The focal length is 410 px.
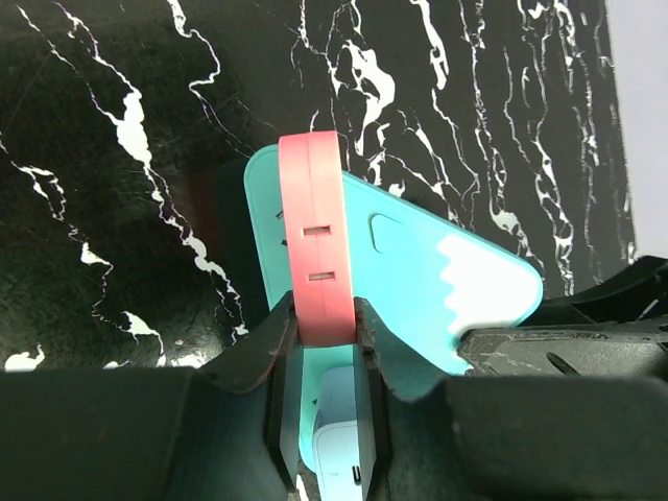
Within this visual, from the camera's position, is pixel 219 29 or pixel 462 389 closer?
pixel 462 389

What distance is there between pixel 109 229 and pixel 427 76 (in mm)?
191

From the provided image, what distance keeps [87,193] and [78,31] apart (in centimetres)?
6.0

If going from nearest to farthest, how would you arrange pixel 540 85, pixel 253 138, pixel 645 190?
pixel 253 138 → pixel 540 85 → pixel 645 190

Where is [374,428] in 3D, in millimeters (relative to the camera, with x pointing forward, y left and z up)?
(65, -6, -28)

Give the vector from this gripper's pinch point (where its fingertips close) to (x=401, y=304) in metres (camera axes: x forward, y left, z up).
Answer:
(0.018, -0.029, -0.001)

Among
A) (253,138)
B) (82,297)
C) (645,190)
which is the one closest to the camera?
(82,297)

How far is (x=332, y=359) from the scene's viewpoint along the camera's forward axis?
168 mm

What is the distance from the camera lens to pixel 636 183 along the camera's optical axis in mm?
385

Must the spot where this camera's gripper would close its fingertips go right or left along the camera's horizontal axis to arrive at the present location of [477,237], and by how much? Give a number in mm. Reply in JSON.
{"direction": "right", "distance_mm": 60}

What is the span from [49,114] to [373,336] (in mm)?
144

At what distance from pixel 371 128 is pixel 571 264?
22.6 cm

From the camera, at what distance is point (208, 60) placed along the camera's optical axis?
0.176 meters

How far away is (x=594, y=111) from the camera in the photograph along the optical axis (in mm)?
338

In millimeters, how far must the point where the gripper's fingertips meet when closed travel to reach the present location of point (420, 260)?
43

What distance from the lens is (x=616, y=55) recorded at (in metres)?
0.348

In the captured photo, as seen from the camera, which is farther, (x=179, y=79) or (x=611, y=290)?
(x=611, y=290)

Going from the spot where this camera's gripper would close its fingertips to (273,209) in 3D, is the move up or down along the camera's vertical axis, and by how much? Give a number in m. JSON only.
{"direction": "up", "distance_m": 0.036}

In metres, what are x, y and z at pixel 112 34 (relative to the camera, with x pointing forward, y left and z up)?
(0.157, 0.087, 0.086)

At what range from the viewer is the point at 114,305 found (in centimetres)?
16.5

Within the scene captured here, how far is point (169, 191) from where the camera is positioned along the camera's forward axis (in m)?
0.172

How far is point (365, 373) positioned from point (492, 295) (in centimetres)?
10.6

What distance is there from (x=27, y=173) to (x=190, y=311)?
8.0cm

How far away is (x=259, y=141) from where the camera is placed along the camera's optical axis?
19.1 centimetres

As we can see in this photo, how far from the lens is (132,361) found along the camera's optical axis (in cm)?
17.0

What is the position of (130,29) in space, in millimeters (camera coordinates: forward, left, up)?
(160, 81, 89)

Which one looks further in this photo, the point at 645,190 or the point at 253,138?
the point at 645,190
